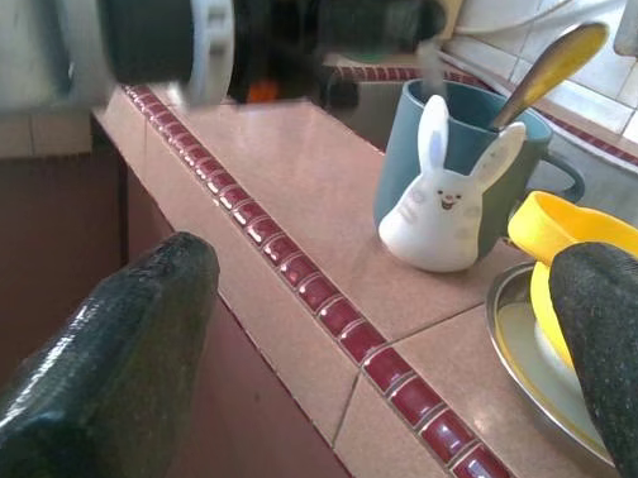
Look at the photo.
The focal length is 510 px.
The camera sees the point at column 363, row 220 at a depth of 32.9 cm.
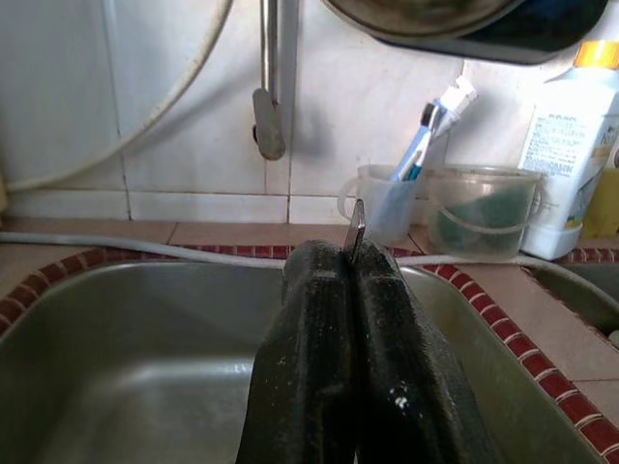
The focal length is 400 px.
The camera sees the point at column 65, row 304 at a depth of 35.0 cm.
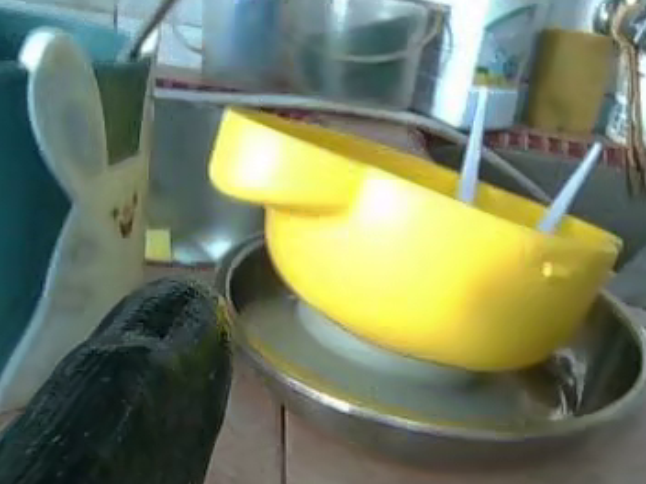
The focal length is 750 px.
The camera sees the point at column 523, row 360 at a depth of 20.7 cm.
